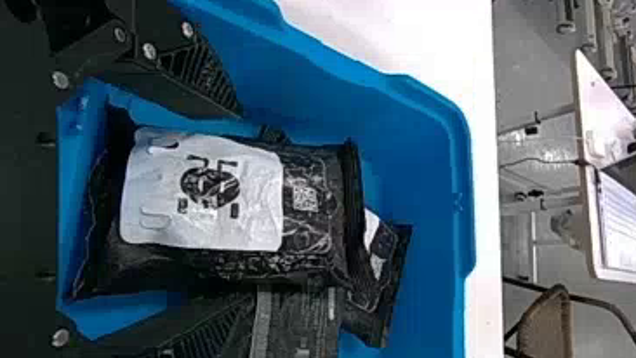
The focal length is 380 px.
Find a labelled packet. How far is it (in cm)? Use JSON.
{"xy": [212, 207], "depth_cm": 16.6}
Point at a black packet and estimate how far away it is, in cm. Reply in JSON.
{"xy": [125, 268], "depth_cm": 15.1}
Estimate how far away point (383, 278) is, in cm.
25.3
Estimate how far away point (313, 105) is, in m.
0.231
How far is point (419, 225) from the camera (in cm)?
28.3
